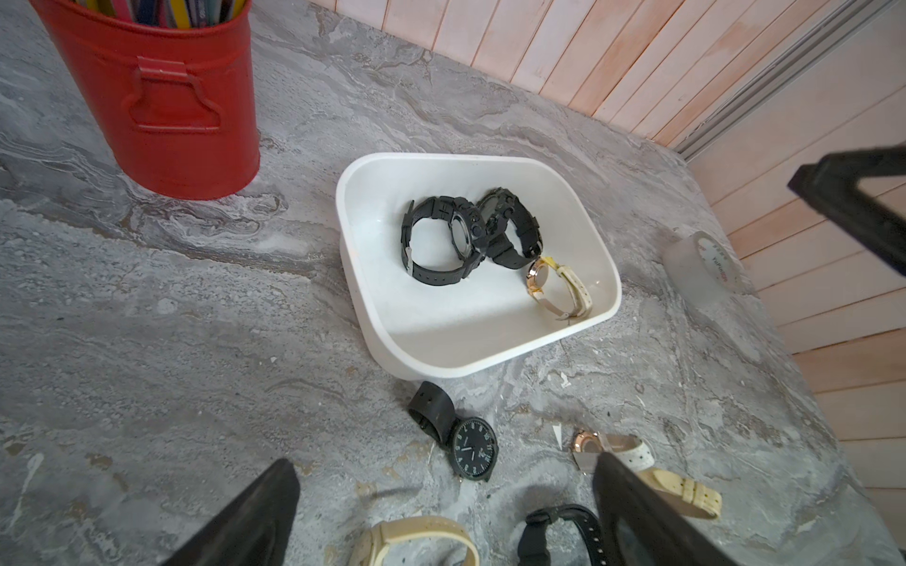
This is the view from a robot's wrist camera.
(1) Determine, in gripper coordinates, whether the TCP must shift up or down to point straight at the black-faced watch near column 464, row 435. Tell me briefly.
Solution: Move down.
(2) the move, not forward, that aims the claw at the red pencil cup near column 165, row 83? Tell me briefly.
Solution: Move the gripper 14.1 centimetres left and 10.3 centimetres up.
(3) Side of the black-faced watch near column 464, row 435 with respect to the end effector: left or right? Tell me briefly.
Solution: The black-faced watch near column 464, row 435? right.
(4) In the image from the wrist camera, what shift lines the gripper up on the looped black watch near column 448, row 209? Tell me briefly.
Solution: That's 0.3 centimetres right and 2.0 centimetres up.
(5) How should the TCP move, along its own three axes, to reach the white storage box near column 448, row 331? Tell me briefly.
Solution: Shift 0.3 centimetres right, 6.3 centimetres down and 16.2 centimetres forward.
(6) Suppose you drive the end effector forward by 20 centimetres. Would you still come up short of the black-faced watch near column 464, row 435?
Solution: no
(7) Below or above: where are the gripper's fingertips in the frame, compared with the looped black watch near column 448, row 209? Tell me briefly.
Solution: In the frame, the gripper's fingertips are below the looped black watch near column 448, row 209.
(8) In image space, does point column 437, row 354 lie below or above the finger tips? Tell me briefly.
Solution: Point column 437, row 354 appears above the finger tips in the photo.
